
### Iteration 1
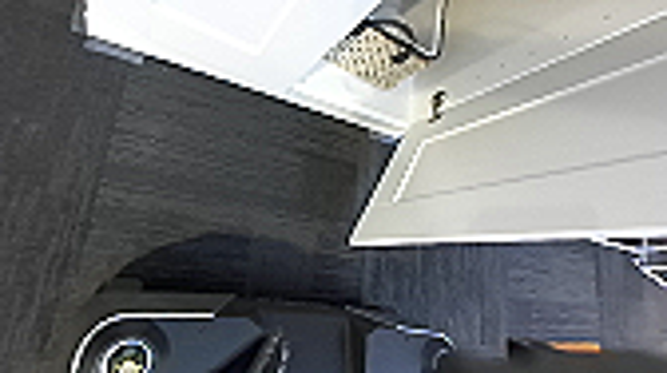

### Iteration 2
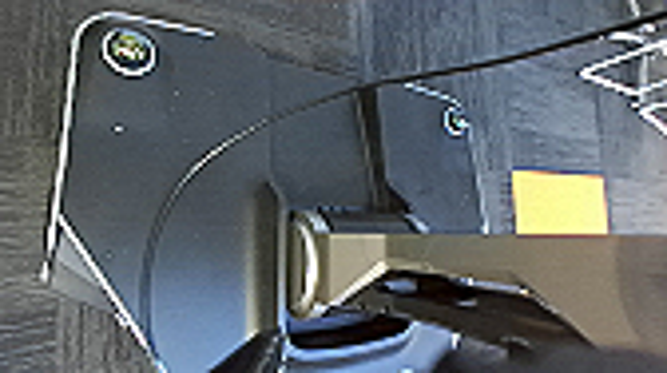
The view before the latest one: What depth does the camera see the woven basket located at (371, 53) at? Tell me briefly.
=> Approximately 84 cm.
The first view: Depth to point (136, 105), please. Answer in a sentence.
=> It's about 73 cm away.
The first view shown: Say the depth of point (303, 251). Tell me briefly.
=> 88 cm.
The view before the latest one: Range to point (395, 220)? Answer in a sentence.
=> That's 78 cm.
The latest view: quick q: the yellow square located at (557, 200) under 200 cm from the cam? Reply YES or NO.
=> YES
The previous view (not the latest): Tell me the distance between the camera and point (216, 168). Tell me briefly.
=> 80 cm, roughly.
